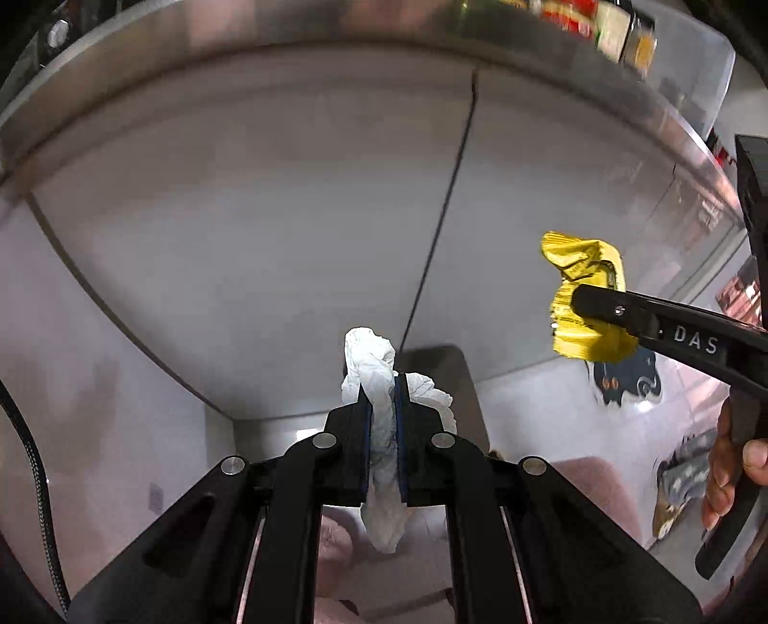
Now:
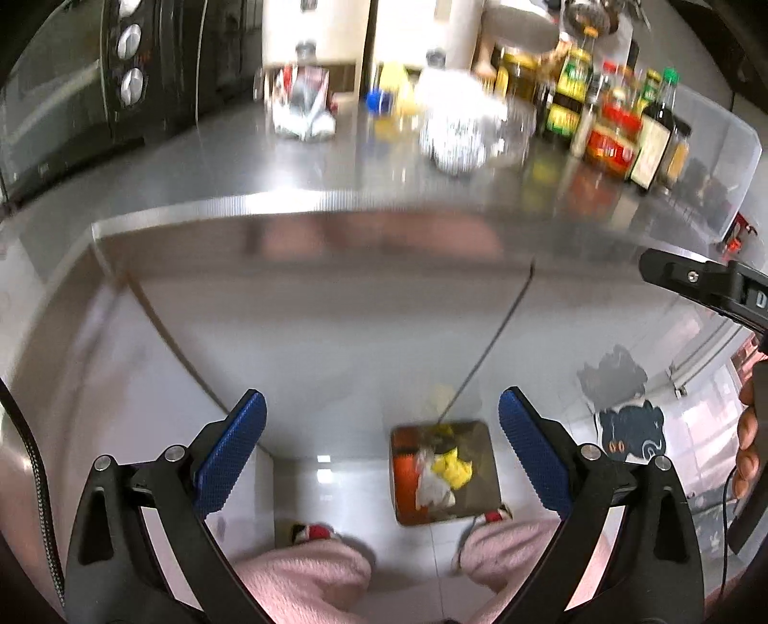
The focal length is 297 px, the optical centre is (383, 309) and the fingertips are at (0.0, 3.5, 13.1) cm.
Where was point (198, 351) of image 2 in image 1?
[104, 276]
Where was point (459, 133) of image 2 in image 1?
out of view
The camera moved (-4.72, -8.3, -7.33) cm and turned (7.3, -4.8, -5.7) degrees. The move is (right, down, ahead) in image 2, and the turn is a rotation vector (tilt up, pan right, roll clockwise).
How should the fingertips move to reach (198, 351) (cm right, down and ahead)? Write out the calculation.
Same point in image 1: (104, 276)
Lens distortion: too large to triangulate
Estimated depth ≈ 28.1 cm
Right of the camera ≈ -20.7 cm
Down from the camera ≈ 4.7 cm
From the fingertips = (right, down, depth) − fingertips = (-20.7, 4.7, 28.1) − (0.0, 3.5, 13.1) = (-20.7, 1.2, 15.0) cm
Between the fingers? no
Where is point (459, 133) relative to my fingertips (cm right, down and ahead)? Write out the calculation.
Same point in image 1: out of view, so can't triangulate
Estimated depth ≈ 18.5 cm
Right of the camera ≈ 5.5 cm
Down from the camera ≈ -12.9 cm
From the fingertips = (right, down, depth) − fingertips = (5.5, -12.9, 18.5) − (0.0, 3.5, 13.1) = (5.5, -16.4, 5.4) cm
Between the fingers? no
